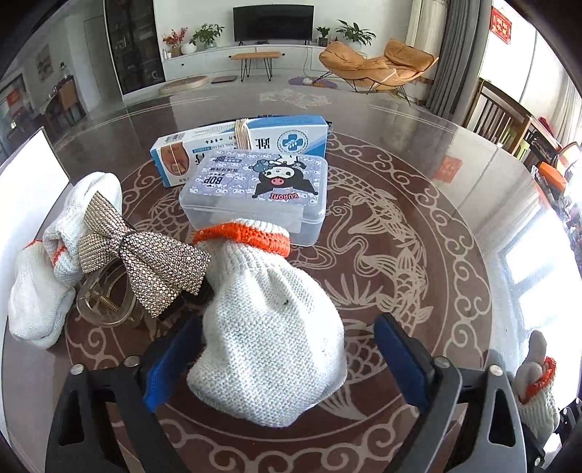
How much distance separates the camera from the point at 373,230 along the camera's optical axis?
0.150 m

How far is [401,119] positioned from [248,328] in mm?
362

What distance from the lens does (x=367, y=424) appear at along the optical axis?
8.5cm

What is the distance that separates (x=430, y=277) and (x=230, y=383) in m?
0.139

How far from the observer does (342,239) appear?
14.5 centimetres

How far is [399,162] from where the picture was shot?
7.86 inches

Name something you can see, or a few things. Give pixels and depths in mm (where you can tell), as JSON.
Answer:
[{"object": "white container wall", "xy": [25, 189]}, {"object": "orange cuff", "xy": [264, 239], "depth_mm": 101}, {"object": "cartoon lid", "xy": [255, 193], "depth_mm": 120}, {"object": "glossy patterned tabletop", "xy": [418, 189], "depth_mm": 179}, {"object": "rhinestone bow hair clip", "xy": [142, 255], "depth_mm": 83}]

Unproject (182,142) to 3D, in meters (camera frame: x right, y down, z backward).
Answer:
(-0.079, -0.085, -0.143)

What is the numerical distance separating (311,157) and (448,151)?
0.253 meters

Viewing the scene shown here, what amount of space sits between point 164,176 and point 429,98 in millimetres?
2714

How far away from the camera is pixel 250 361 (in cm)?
6.5

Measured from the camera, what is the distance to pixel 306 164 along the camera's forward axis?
134 millimetres

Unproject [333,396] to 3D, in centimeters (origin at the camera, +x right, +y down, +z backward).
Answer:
(2.4, 7.2, -9.5)

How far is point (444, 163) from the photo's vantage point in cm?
21.3

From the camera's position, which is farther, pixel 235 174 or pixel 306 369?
pixel 235 174

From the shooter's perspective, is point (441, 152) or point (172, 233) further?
point (441, 152)

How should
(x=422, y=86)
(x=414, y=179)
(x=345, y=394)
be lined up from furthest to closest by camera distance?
1. (x=422, y=86)
2. (x=414, y=179)
3. (x=345, y=394)

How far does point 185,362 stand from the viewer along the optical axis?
0.286 feet
